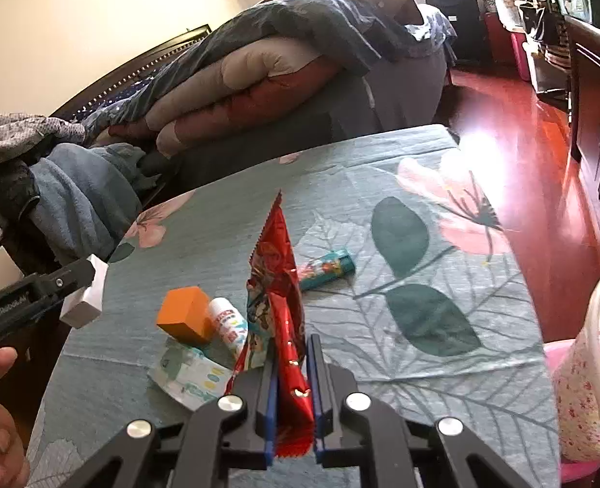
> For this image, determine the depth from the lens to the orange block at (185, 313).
21.6 cm.
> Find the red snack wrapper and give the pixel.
(277, 287)
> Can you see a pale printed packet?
Yes.
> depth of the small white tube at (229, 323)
20.9 cm.
